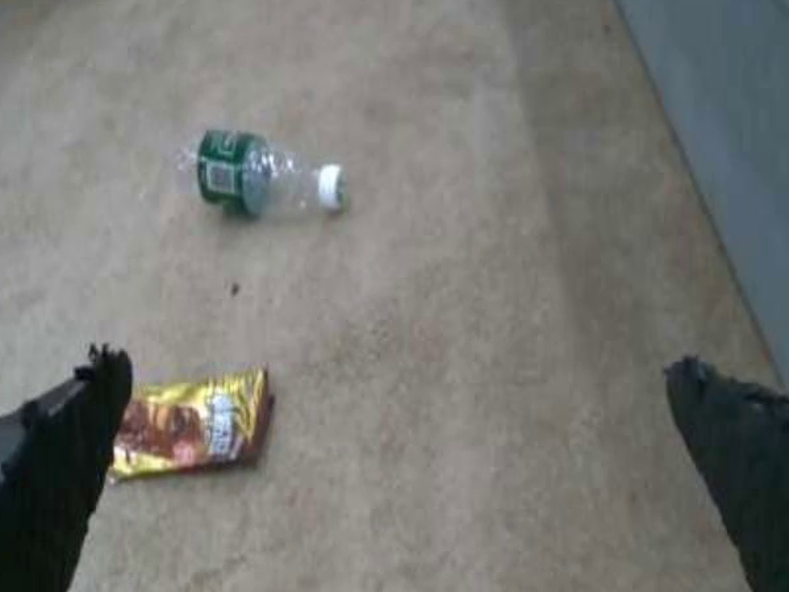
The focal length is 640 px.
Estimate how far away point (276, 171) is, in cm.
64.1
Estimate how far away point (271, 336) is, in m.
0.57
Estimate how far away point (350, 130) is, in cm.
72.9
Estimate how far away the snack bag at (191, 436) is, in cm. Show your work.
True size ≈ 7.1 cm
Endpoints: (185, 383), (195, 468)
Size in pixels = sqrt((195 - 185)^2 + (468 - 383)^2) = 86 px
Distance = focal length * true size / size in pixels = 640 * 7.1 / 86 = 52.8 cm
